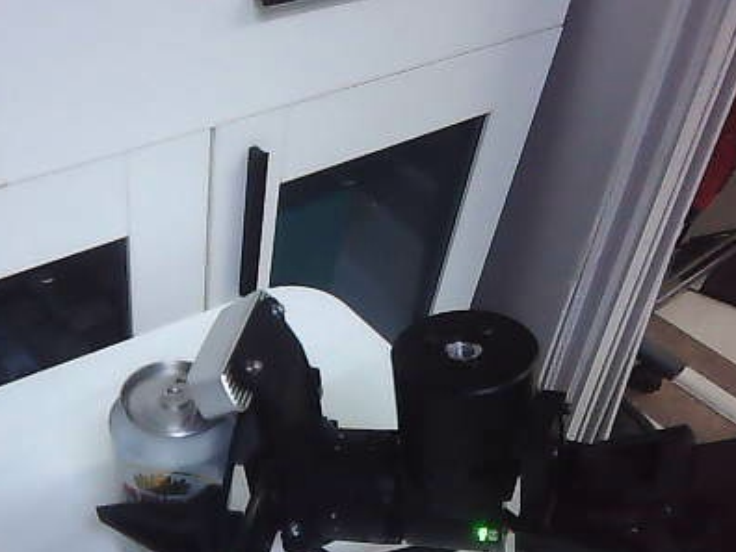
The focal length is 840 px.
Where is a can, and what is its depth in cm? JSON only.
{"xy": [173, 452], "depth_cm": 40.8}
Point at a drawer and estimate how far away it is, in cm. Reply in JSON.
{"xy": [116, 30], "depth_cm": 53.0}
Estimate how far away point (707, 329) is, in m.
1.92
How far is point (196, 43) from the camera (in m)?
0.57
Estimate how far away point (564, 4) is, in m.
0.79
